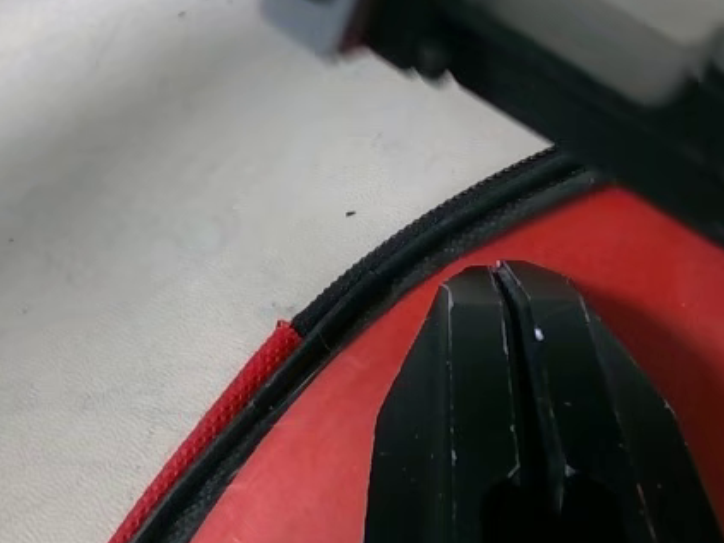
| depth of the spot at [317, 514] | 0.10 m |
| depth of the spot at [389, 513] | 0.06 m |
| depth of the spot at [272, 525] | 0.10 m |
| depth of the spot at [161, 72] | 0.17 m |
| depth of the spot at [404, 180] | 0.13 m |
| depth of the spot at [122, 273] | 0.14 m |
